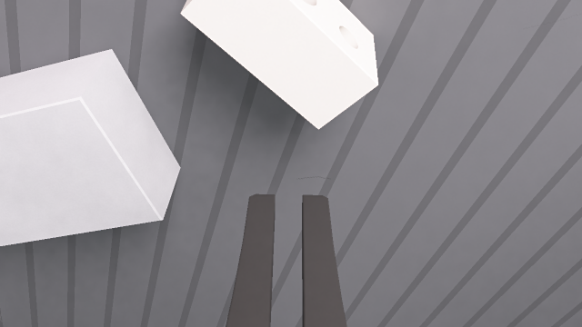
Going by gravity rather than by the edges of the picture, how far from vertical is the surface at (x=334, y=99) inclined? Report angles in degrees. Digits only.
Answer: 90
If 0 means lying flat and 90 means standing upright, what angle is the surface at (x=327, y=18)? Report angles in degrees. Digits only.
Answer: 90
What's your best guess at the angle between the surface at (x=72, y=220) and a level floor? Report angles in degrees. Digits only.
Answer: 0
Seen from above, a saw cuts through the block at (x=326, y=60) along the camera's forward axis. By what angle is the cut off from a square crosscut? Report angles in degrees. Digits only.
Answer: 44
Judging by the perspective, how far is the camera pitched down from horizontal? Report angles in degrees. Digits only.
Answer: 48
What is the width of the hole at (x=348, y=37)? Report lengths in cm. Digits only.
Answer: 1.1
